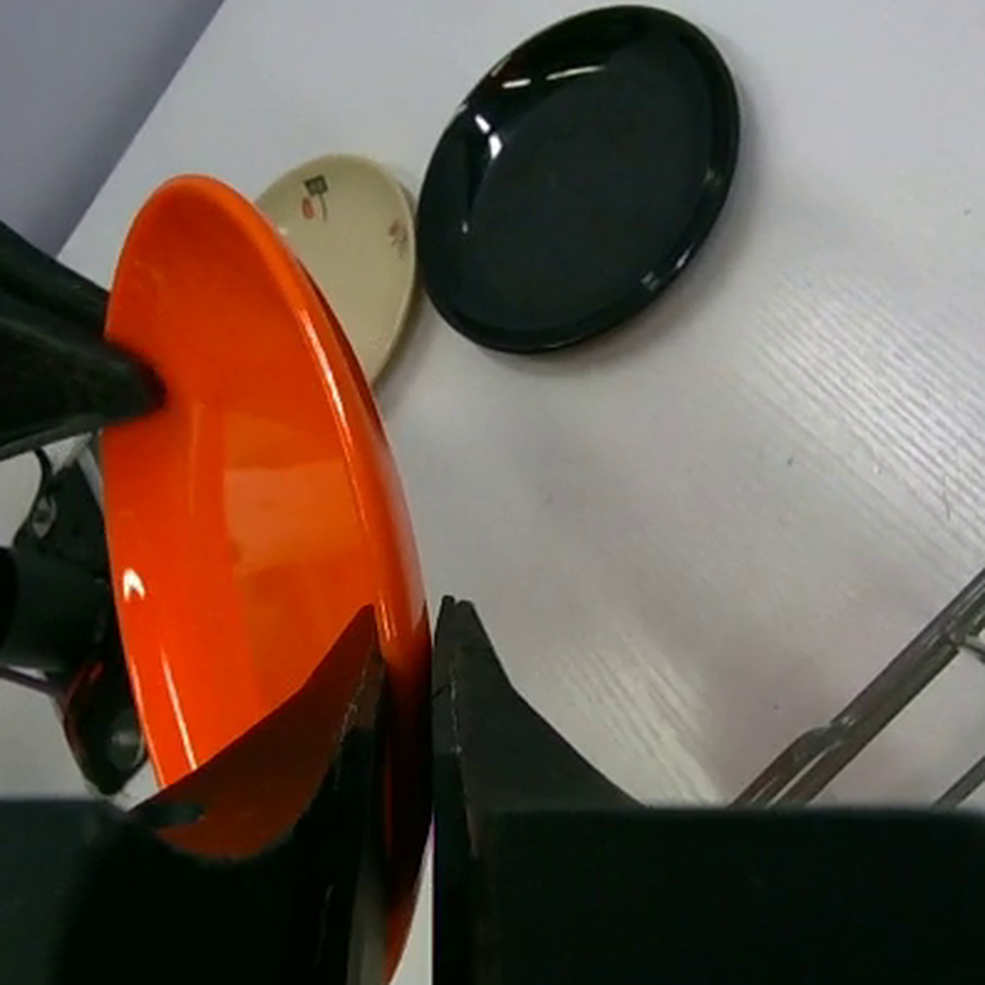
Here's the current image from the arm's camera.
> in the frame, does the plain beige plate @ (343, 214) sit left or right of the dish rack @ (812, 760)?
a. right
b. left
b. left
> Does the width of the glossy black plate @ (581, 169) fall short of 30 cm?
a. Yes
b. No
a. Yes
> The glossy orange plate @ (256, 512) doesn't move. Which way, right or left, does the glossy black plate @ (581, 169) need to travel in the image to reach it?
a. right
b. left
b. left
